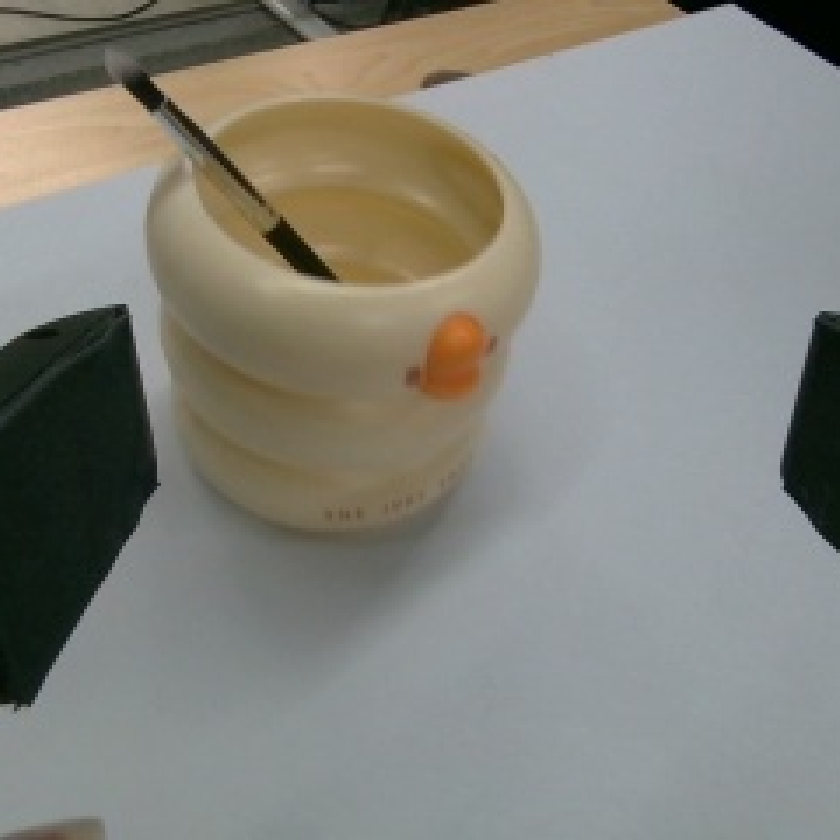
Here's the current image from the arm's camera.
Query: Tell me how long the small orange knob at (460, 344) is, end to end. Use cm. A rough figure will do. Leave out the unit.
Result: 2
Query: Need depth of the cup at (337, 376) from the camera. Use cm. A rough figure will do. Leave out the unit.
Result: 17
